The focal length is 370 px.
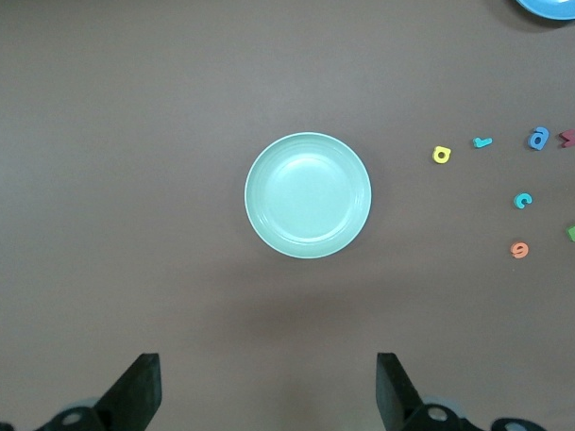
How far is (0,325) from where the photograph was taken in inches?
25.32

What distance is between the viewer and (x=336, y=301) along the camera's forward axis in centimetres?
61.7

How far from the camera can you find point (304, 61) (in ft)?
1.865

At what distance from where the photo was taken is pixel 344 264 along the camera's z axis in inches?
23.97

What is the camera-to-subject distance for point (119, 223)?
0.612m

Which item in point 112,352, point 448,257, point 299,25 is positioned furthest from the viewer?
point 112,352

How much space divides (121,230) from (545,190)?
699mm

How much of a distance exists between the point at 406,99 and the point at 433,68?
0.202 feet

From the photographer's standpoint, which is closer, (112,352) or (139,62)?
(139,62)

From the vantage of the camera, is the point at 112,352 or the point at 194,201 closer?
the point at 194,201

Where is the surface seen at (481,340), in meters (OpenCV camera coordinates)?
(0.336, 0.217, 0.618)

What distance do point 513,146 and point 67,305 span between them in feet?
2.593

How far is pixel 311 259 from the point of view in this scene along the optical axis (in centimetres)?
61.0

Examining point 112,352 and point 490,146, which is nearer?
point 490,146

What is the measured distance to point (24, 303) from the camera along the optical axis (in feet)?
2.087

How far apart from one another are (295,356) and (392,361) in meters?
0.533

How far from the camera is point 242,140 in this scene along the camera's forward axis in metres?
0.587

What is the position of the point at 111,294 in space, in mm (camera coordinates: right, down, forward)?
(-303, 137, 629)

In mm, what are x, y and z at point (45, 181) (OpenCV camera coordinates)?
(-399, -56, 607)

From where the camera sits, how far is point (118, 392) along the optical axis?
4.61 inches

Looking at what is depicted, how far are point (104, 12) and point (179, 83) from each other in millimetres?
155

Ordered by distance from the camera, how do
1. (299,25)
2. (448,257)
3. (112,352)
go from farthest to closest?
1. (112,352)
2. (448,257)
3. (299,25)

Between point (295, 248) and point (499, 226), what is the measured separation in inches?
13.27
